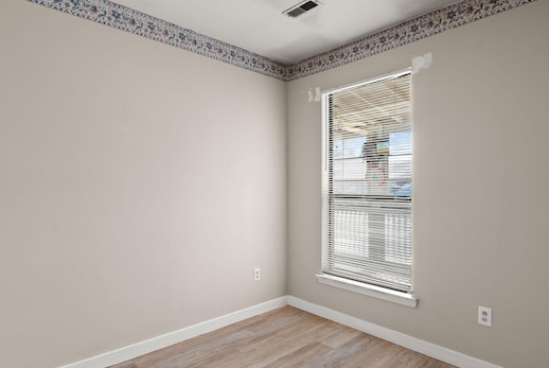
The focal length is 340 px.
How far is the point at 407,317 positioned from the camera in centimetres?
274

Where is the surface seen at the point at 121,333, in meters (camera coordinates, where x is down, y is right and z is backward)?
(1.09, -1.12, -2.49)

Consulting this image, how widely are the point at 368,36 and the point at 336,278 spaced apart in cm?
221

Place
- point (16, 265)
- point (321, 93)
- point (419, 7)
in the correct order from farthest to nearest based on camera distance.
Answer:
1. point (321, 93)
2. point (419, 7)
3. point (16, 265)

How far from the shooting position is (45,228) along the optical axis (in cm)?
217

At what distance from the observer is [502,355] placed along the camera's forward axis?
2.26m

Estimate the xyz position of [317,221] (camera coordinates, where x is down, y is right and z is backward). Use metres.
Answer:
(0.37, 0.43, -3.47)

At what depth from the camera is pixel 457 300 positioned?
2.48m

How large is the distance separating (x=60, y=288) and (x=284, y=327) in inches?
72.6

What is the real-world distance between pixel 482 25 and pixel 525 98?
59cm

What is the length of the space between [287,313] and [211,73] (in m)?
2.42

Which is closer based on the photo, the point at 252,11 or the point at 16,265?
the point at 16,265

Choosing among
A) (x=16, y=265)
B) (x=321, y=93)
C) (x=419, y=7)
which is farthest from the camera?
(x=321, y=93)

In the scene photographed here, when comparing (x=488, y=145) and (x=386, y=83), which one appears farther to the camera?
(x=386, y=83)

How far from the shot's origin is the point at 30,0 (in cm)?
213

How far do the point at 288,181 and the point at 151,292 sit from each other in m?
1.79

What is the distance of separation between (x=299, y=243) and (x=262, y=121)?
133cm

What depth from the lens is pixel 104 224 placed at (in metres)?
2.42

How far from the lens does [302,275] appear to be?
11.8ft

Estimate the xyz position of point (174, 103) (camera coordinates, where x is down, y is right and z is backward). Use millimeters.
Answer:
(-660, -823, -2812)

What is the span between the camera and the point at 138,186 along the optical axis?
8.49 feet

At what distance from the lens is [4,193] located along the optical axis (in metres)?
2.03

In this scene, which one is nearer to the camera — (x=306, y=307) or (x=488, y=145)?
(x=488, y=145)
